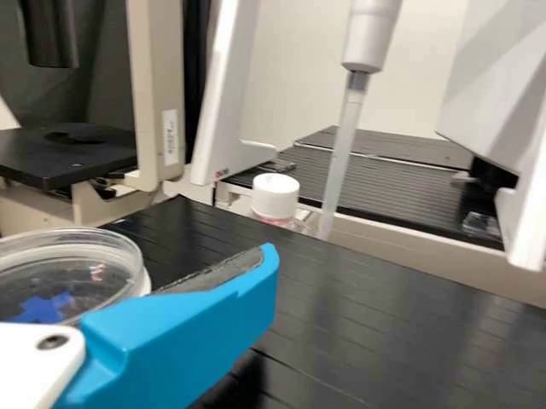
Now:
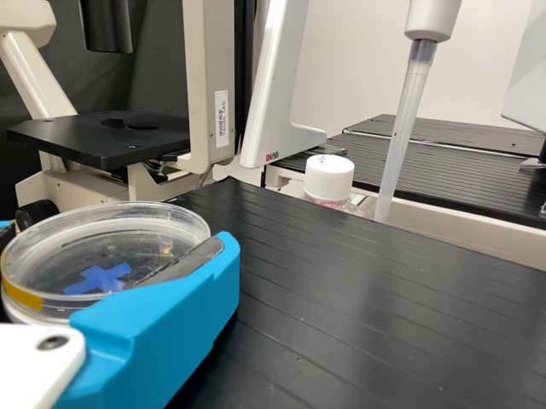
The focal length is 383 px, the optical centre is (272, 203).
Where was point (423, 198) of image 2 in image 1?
[363, 213]
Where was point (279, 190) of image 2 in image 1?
[229, 207]
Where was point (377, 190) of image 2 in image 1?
[321, 207]
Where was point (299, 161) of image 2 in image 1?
[249, 177]
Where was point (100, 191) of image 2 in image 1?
[43, 209]
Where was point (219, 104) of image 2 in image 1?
[167, 123]
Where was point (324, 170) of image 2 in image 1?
[270, 190]
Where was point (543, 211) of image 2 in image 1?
[465, 225]
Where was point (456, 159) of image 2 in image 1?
[396, 173]
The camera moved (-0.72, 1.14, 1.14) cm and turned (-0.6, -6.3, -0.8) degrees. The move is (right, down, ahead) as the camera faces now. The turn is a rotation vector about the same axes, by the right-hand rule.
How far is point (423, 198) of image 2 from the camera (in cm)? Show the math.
Same point in image 1: (363, 213)
Lens distortion: small
Corrected for the turn = (363, 213) rotated by (0.6, 6.3, 0.8) degrees = (409, 211)
Disparity in x = 409 - 423 = -14 px
Pixels from centre = 409 - 272 = 137 px
Depth = (focal length * move right - pixels from centre * move ahead) / disparity = (383 * (-0.72) - 137 * 1.14) / (-14) = (-275.76 - 156.18) / (-14) = -431.94 / (-14) = 30.9 cm
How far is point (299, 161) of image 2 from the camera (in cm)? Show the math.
Same point in image 1: (249, 177)
Lens distortion: small
Corrected for the turn = (249, 177) rotated by (0.6, 6.3, 0.8) degrees = (292, 173)
Disparity in y = 173 - 161 = 12 px
Pixels from centre = 173 - 203 = -30 px
Depth = (focal length * move down - pixels from centre * move ahead) / disparity = (383 * 1.14 - (-30) * 1.14) / 12 = (436.62 - (-34.2)) / 12 = 470.82 / 12 = 39.2 cm
